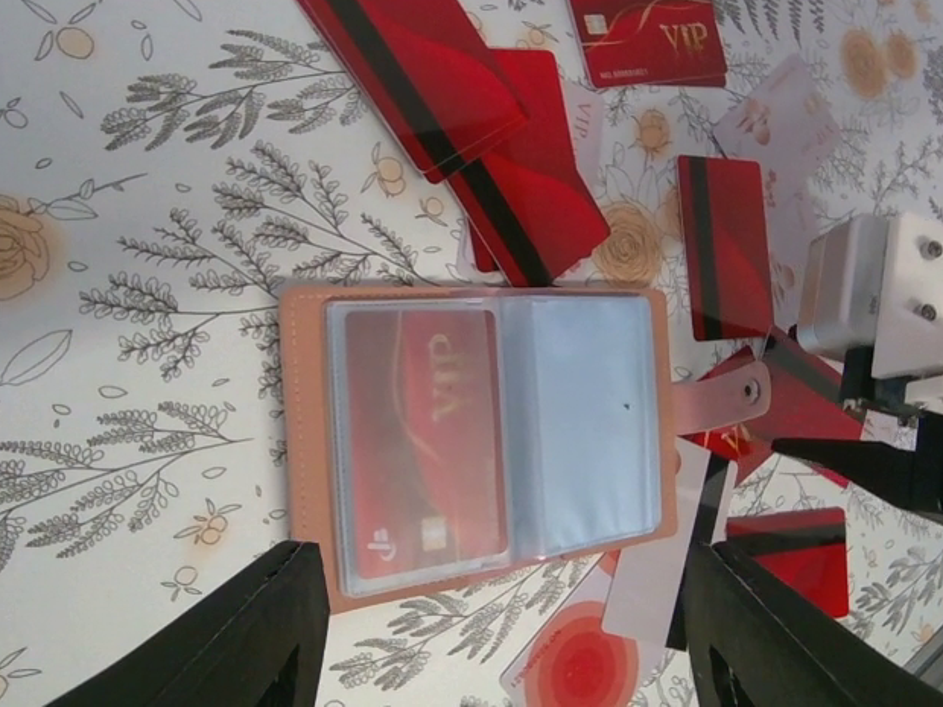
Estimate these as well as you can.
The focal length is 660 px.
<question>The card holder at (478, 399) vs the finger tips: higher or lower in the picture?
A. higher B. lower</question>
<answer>A</answer>
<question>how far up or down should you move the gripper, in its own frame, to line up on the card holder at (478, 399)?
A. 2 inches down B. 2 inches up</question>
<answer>A</answer>
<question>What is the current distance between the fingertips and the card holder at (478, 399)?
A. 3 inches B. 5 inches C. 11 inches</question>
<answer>B</answer>
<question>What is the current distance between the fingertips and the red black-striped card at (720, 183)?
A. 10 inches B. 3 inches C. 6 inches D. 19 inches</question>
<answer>A</answer>
